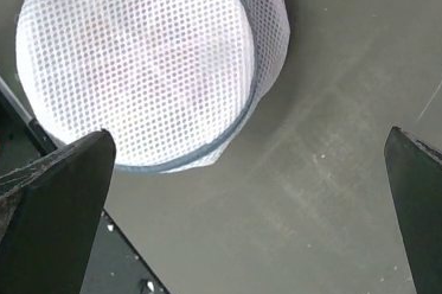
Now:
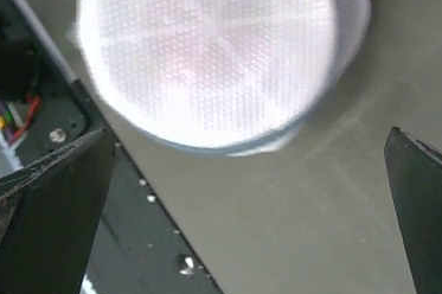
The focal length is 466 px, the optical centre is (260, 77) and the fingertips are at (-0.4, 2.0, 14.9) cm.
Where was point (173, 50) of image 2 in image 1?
[107, 77]
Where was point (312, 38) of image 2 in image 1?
[232, 56]
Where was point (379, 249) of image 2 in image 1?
[325, 252]
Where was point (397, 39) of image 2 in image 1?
[320, 54]
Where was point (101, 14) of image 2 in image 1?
[36, 49]
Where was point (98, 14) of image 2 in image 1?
[33, 49]
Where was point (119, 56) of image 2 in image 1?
[55, 86]
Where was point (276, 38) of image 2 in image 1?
[201, 59]
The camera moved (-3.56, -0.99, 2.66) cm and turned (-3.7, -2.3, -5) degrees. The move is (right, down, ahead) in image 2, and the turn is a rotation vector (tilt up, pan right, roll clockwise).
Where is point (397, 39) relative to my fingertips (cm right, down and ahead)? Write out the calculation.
Match in image 1: (320, 54)
Lens distortion: small
With the camera's turn undone = (320, 54) rotated by (3.7, 2.3, 5) degrees = (343, 30)
Shift in x = 343 - 397 = -54 px
Pixels from centre = 343 - 260 = 83 px
Depth = (focal length × move right - pixels from centre × move ahead) / shift = (466 × (-3.56) - 83 × 2.66) / (-54) = (-1658.96 - 220.78) / (-54) = -1879.74 / (-54) = 34.8 cm
Right of the camera = (x - centre x) × depth / focal length = (397 - 260) × 34.8 / 466 = 10.2 cm
Down from the camera = (y - centre y) × depth / focal length = (39 - 77) × 34.8 / 466 = -2.8 cm
From the fingertips = (right, down, depth) - fingertips = (10.2, -2.8, 34.8) - (-0.4, 2.0, 14.9) = (10.6, -4.8, 19.9) cm
If I closed now, would that point be between the fingertips? no
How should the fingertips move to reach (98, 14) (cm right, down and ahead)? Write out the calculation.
Match in image 1: (33, 49)
Lens distortion: small
With the camera's turn undone = (33, 49) rotated by (3.7, 2.3, 5) degrees = (59, 1)
Shift in x = 59 - 98 = -39 px
Pixels from centre = 59 - 260 = -201 px
Depth = (focal length × move right - pixels from centre × move ahead) / shift = (466 × (-3.56) - (-201) × 2.66) / (-39) = (-1658.96 - (-534.66)) / (-39) = -1124.3 / (-39) = 28.8 cm
Right of the camera = (x - centre x) × depth / focal length = (98 - 260) × 28.8 / 466 = -10.0 cm
Down from the camera = (y - centre y) × depth / focal length = (14 - 77) × 28.8 / 466 = -3.9 cm
From the fingertips = (right, down, depth) - fingertips = (-10.0, -3.9, 28.8) - (-0.4, 2.0, 14.9) = (-9.6, -5.9, 13.9) cm
If I closed now, would that point be between the fingertips? no
